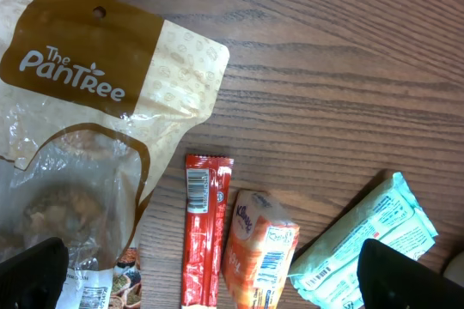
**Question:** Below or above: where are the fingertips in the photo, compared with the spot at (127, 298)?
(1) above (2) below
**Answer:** (1)

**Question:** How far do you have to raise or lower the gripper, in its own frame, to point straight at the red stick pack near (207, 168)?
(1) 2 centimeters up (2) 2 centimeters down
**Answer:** (2)

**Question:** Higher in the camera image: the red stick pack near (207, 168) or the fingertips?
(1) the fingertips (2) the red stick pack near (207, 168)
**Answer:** (2)

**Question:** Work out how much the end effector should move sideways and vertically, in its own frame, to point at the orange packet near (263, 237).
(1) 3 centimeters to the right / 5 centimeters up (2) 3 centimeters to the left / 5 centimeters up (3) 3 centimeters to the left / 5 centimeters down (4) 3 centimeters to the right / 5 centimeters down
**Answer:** (4)

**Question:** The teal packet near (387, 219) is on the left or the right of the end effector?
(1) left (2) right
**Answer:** (2)

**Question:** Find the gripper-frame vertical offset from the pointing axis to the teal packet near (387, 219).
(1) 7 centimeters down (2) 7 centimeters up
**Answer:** (1)

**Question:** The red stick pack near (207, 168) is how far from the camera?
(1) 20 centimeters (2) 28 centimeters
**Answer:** (1)

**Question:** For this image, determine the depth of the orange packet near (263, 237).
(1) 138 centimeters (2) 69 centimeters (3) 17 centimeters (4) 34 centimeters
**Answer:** (3)

